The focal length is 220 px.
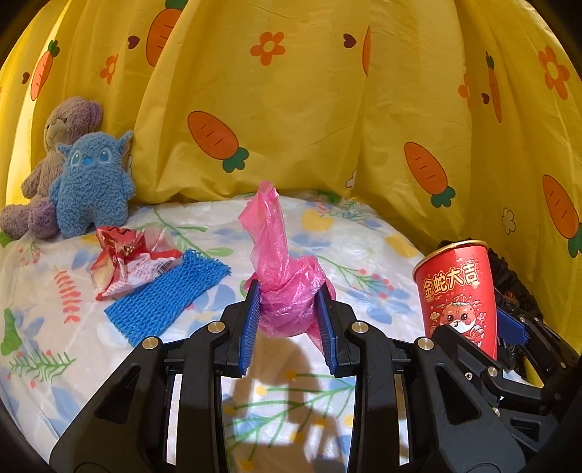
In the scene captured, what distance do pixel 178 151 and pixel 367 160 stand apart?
42.1cm

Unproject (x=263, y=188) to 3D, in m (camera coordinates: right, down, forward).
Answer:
(-0.016, -0.029, 0.144)

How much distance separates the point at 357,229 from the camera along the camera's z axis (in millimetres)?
431

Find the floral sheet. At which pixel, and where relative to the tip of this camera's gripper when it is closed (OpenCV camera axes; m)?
[364, 255], offset (0.134, 0.006, 0.243)

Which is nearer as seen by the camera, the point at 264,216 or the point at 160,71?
the point at 264,216

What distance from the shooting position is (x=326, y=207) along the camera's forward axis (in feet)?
1.703

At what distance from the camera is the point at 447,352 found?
0.088 metres

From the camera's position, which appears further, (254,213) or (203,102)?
(203,102)

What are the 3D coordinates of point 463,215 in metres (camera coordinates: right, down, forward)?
(0.433, -0.041, 0.419)

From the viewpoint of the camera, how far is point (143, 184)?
1.201 feet

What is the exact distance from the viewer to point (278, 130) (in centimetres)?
41.4

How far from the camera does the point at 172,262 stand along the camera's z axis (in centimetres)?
26.8

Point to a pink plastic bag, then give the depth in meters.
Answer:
(284, 287), 0.111 meters

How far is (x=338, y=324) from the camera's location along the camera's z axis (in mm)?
81

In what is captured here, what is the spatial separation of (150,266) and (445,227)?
1.998 ft

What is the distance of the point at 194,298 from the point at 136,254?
4.18 inches

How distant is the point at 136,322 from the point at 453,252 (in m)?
0.291

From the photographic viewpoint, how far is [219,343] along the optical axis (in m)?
0.072

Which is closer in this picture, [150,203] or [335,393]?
[335,393]
